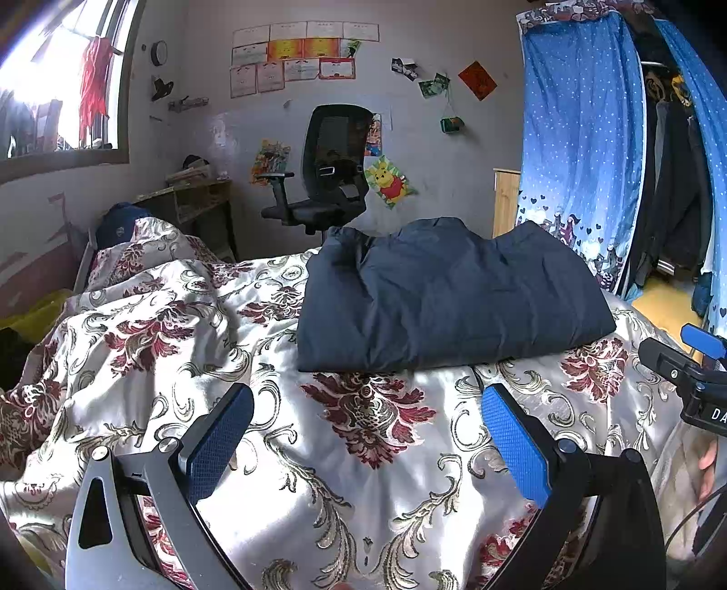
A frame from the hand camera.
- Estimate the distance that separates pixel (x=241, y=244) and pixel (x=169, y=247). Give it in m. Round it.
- approx 1.45 m
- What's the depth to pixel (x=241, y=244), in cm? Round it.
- I'd say 197 cm.
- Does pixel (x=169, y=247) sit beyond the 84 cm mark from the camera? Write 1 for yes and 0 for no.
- 0
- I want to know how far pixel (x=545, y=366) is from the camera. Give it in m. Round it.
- That's 0.34 m.
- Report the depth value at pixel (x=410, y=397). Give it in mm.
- Around 323 mm.
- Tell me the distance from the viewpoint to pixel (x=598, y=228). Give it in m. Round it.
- Depth: 0.73 m.
